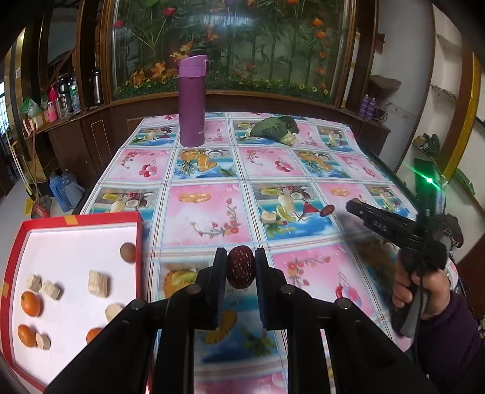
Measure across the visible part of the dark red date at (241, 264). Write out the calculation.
Real size ≈ 2.9 cm
Endpoints: (241, 245), (241, 289)
Size in the image = 289 − 245 = 44 px
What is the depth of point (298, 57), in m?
1.044
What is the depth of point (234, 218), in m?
0.283
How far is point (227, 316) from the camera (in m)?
0.177
